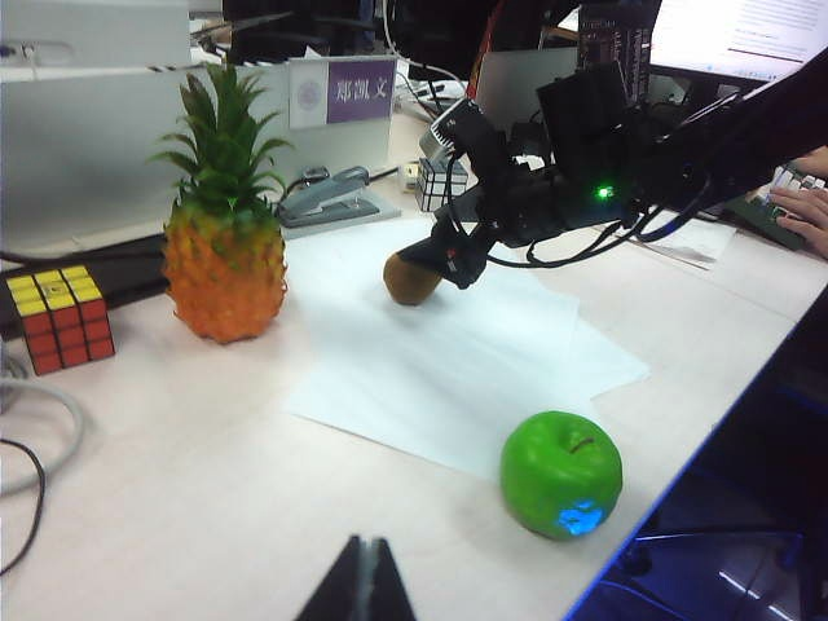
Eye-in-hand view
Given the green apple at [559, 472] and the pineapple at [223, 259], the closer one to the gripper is the green apple.
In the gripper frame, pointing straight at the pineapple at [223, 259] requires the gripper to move down.
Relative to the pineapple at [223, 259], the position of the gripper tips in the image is lower.
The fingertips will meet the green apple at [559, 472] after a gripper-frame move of 9.0 cm to the right, 18.3 cm down and 20.5 cm forward.
